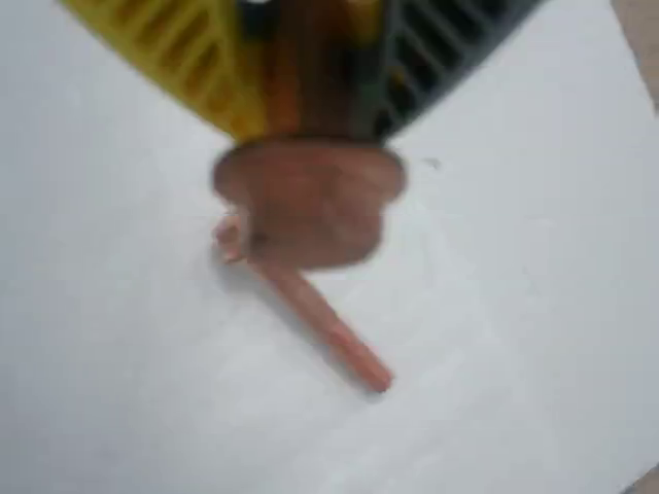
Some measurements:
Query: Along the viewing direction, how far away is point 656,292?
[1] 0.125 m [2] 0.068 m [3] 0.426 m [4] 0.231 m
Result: 4
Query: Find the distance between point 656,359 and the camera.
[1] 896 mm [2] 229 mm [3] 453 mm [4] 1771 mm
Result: 2
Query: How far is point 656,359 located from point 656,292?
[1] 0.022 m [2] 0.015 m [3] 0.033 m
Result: 3
